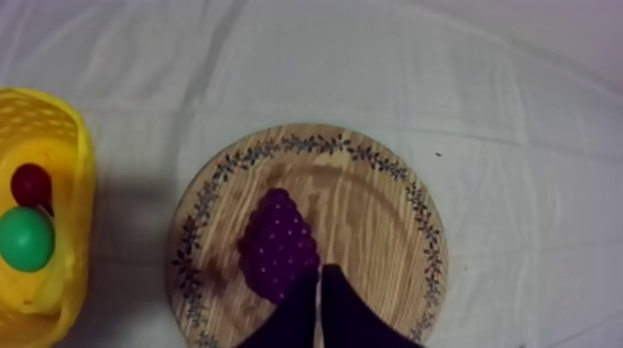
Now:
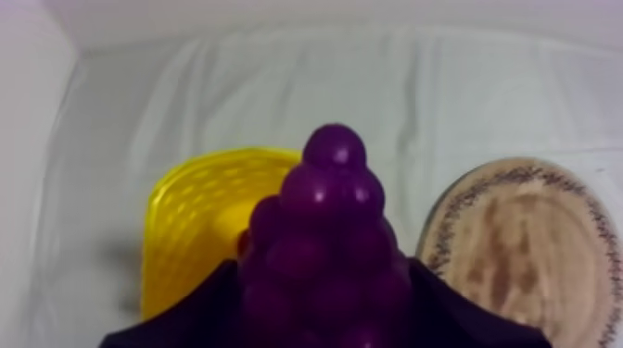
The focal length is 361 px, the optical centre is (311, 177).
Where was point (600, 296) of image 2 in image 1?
[406, 297]
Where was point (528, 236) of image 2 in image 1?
[318, 213]
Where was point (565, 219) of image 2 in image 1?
[370, 202]
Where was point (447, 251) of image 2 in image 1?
[205, 214]
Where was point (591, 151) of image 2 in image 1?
[430, 131]
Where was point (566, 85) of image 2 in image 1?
[420, 55]
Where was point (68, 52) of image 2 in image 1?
out of view
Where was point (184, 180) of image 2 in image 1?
out of view
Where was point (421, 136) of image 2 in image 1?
[214, 87]
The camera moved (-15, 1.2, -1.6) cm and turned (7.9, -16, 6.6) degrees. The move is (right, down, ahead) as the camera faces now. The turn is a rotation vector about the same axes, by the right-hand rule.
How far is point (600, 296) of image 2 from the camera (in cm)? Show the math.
Match in image 1: (406, 297)
Lens distortion: too large to triangulate
Depth by eye ~ 33.5 cm
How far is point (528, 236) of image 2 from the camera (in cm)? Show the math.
Match in image 1: (318, 213)
Lens distortion: too large to triangulate
Depth by eye ~ 38.1 cm
